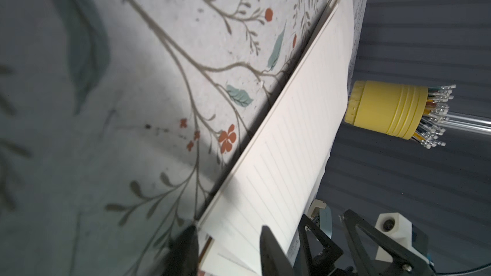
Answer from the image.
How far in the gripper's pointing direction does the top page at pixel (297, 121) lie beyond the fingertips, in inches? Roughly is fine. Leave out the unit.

3

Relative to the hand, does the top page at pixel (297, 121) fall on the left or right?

right

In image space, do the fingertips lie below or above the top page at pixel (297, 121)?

below

